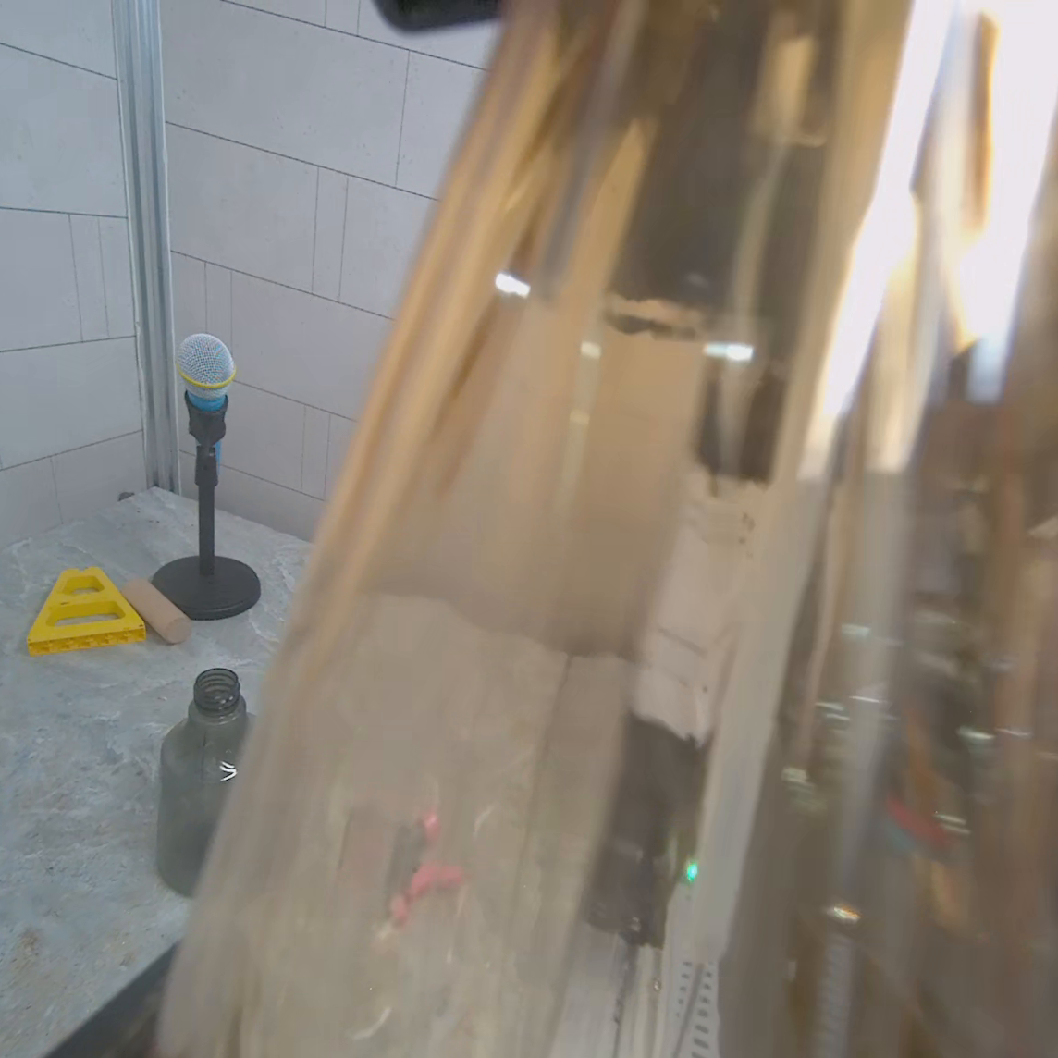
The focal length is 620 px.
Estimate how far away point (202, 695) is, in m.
0.408
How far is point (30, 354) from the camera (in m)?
0.696
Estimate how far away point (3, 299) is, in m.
0.653
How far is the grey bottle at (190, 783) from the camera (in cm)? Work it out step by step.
Physical size ~ 14.7 cm
Opposite edges: (158, 870), (231, 672)
Size in the image = sqrt((231 - 158)**2 + (870 - 672)**2) = 211 px
Distance from the camera = focal length * physical size / size in the image = 620 * 14.7 / 211 = 43.2 cm
